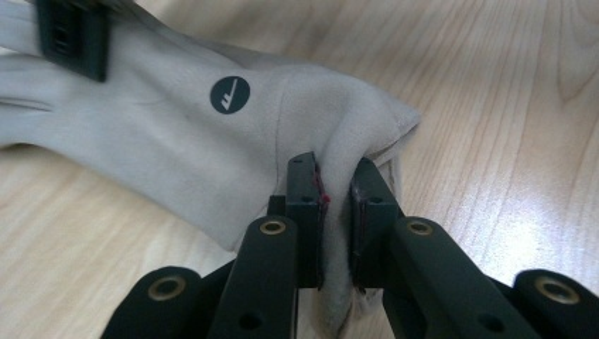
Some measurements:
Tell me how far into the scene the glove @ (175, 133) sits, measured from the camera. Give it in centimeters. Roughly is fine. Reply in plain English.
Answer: Measured from the camera, the glove @ (175, 133) is 13 centimeters away.
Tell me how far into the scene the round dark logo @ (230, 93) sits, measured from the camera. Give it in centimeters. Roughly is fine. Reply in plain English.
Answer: Measured from the camera, the round dark logo @ (230, 93) is 13 centimeters away.
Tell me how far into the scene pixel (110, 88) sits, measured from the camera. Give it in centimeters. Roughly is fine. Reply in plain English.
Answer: Measured from the camera, pixel (110, 88) is 14 centimeters away.
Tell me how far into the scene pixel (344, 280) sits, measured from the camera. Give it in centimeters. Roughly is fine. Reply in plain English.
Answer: Measured from the camera, pixel (344, 280) is 9 centimeters away.
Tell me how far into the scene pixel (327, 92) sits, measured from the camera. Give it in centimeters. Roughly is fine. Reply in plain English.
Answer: Measured from the camera, pixel (327, 92) is 11 centimeters away.
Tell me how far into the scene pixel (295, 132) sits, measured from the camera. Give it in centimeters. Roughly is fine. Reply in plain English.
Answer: Measured from the camera, pixel (295, 132) is 11 centimeters away.
